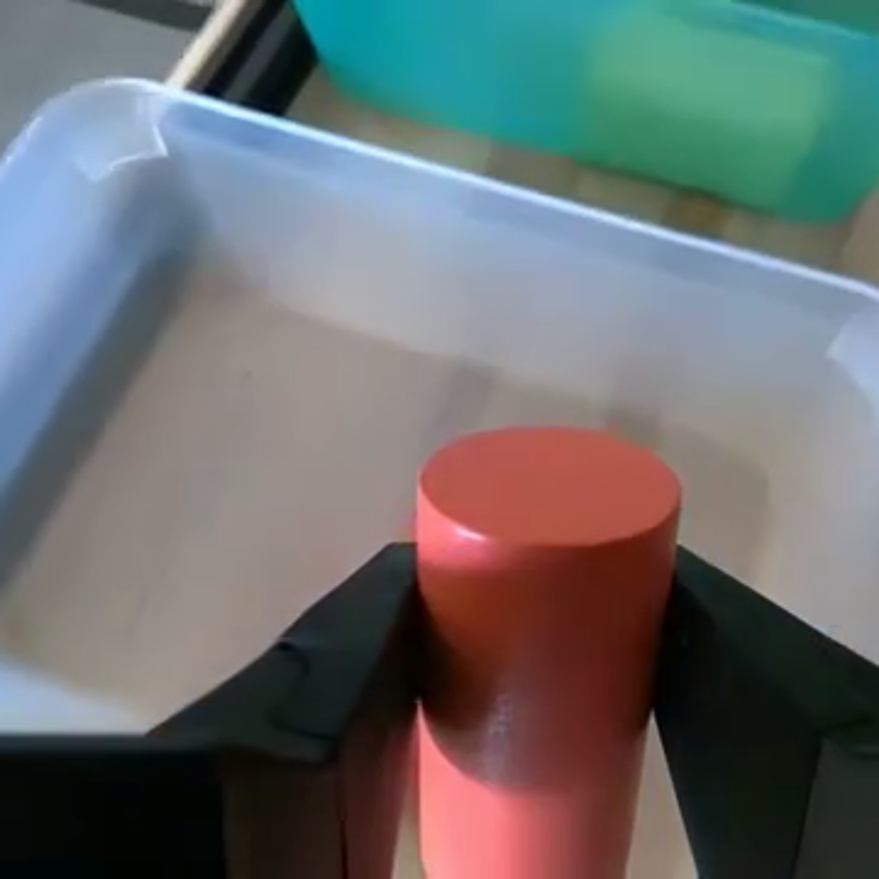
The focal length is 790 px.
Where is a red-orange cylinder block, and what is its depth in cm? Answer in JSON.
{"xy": [545, 521], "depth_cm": 8.2}
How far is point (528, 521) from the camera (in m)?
0.082
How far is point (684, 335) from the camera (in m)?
0.171
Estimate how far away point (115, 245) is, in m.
0.193
